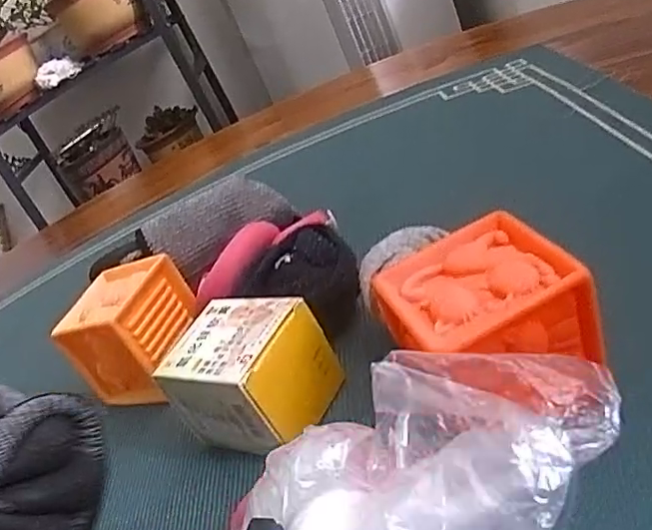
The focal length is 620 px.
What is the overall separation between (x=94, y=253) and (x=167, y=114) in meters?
1.132

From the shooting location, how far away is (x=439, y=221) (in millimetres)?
326

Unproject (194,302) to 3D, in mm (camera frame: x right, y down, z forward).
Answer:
(-68, 18, 314)

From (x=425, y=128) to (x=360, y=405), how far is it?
27.7 cm

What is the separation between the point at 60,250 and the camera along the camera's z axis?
2.098ft

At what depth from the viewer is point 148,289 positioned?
0.958ft

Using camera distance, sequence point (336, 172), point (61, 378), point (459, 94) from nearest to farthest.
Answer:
point (61, 378) < point (336, 172) < point (459, 94)

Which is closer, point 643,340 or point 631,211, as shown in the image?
point 643,340

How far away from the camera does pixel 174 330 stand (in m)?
0.299

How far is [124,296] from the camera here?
0.956 feet

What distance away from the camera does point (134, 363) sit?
283 millimetres

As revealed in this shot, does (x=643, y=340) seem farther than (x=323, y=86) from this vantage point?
No

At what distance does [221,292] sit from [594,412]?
20.6 cm

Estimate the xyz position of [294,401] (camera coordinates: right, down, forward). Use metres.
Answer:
(-0.012, 0.050, 0.221)

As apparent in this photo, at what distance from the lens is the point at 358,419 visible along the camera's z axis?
8.83 inches

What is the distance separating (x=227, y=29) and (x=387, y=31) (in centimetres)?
57.4

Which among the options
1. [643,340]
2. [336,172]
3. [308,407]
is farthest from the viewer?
[336,172]

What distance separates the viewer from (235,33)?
1.635 metres

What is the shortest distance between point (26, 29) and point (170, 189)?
1216 mm

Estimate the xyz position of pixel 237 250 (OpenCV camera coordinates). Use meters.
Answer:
(-0.043, -0.008, 0.295)

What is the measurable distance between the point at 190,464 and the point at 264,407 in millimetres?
62

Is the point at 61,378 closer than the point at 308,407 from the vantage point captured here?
No

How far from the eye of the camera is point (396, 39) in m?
1.282
